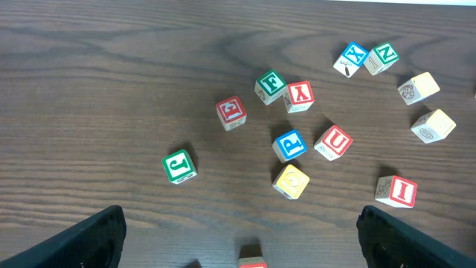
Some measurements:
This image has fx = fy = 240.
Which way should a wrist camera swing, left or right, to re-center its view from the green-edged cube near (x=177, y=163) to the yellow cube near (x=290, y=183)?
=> right
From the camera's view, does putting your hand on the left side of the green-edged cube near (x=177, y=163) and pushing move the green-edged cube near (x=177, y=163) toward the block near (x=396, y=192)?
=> yes
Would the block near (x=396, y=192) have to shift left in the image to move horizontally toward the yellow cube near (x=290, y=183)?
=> yes
